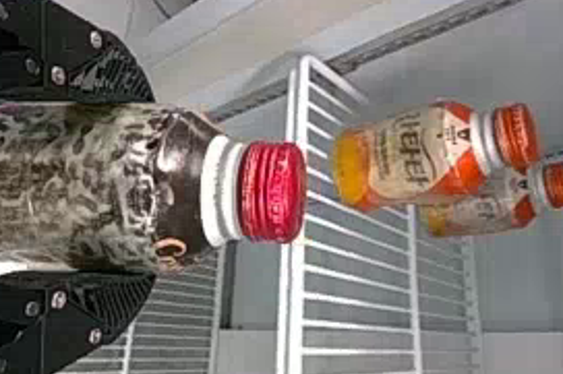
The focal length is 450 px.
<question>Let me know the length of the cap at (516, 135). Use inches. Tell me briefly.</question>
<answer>Around 1.5 inches, longest side.</answer>
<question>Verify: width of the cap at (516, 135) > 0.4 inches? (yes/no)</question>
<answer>yes</answer>
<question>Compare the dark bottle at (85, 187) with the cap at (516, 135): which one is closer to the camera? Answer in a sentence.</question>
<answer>The closer one is the dark bottle.</answer>
